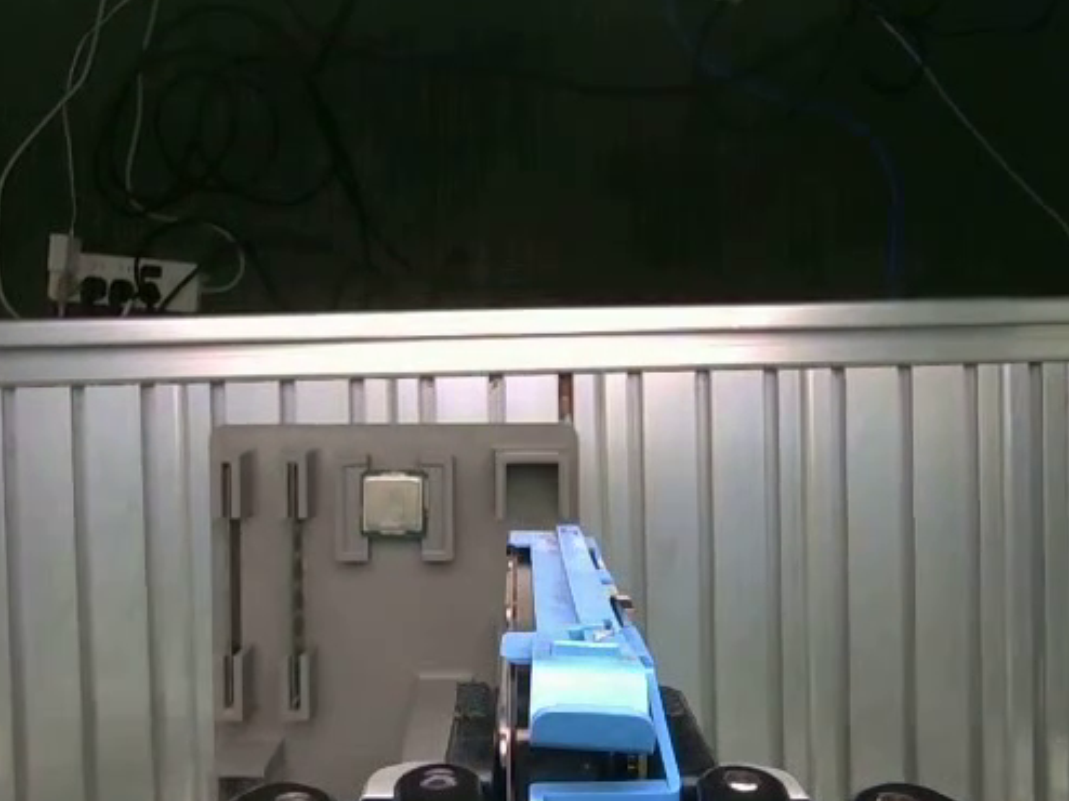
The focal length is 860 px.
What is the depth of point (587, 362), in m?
0.496
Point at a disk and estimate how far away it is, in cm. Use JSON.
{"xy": [578, 715], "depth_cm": 12.2}
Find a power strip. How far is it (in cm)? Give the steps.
Position in the image: (124, 278)
Edges: (50, 274), (200, 274)
Apparent span = 200 − 50 = 150 px
Actual span ≈ 21.6 cm
Distance = focal length × actual span / apparent span = 860 × 21.6 / 150 = 123.8 cm
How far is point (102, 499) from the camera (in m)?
0.487
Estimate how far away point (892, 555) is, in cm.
50.3
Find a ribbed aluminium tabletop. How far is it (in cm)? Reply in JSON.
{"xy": [870, 576], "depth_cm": 50.2}
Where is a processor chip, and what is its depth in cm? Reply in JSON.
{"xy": [397, 501], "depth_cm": 47.1}
